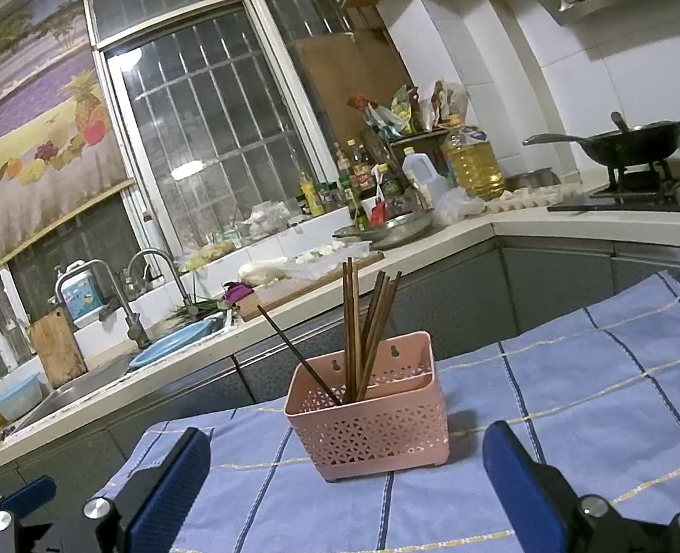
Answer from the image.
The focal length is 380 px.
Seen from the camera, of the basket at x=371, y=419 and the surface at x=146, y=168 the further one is the surface at x=146, y=168.
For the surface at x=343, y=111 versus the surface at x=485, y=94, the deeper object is the surface at x=343, y=111.
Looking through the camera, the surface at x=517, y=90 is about 115.0 centimetres away.
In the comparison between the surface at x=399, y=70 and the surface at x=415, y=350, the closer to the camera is the surface at x=415, y=350.
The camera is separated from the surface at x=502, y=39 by 107.8 centimetres.
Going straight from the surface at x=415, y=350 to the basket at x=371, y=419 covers 10.6 centimetres.
